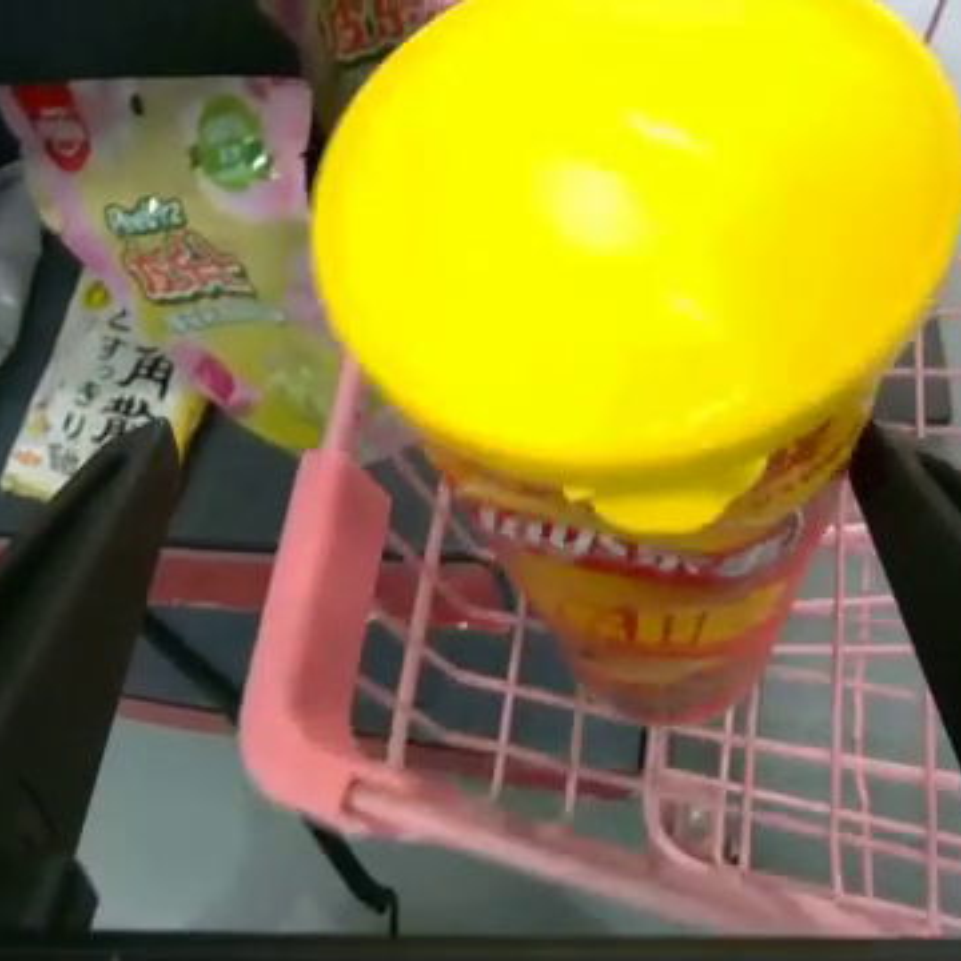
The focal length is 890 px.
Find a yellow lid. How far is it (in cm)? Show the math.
Position in the image: (644, 182)
Opposite edges: (318, 265), (946, 265)
Size in the image = 946 - 318 = 628 px
Actual size ≈ 6.7 cm
Distance from the camera = focal length × actual size / size in the image = 890 × 6.7 / 628 = 9.5 cm
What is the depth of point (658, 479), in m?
0.093
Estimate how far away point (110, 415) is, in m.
0.532
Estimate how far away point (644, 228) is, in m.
0.097
